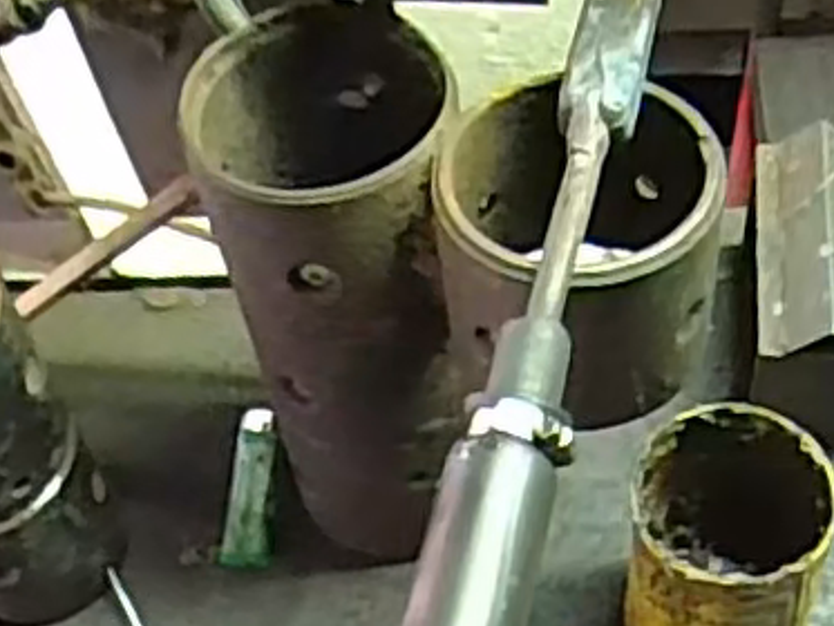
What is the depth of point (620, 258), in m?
0.384
